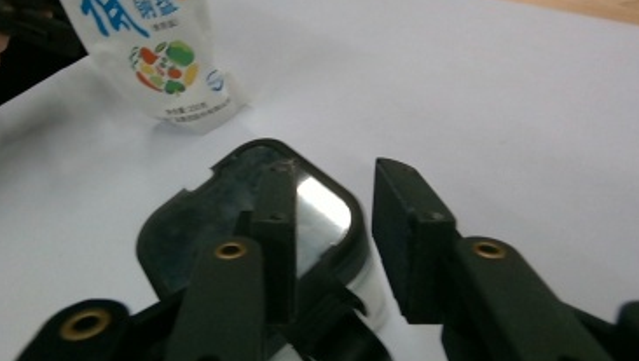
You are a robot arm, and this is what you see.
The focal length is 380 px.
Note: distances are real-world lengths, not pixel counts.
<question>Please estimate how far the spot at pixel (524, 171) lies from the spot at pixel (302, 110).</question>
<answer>~16.4 cm.</answer>
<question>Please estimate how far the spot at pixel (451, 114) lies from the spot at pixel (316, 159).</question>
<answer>~9.9 cm.</answer>
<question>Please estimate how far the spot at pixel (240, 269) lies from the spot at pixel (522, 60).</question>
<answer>~29.3 cm.</answer>
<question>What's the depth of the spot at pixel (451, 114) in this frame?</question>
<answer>~26.7 cm.</answer>
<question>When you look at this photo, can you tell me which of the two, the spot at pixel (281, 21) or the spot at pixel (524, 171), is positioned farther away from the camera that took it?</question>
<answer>The spot at pixel (281, 21).</answer>
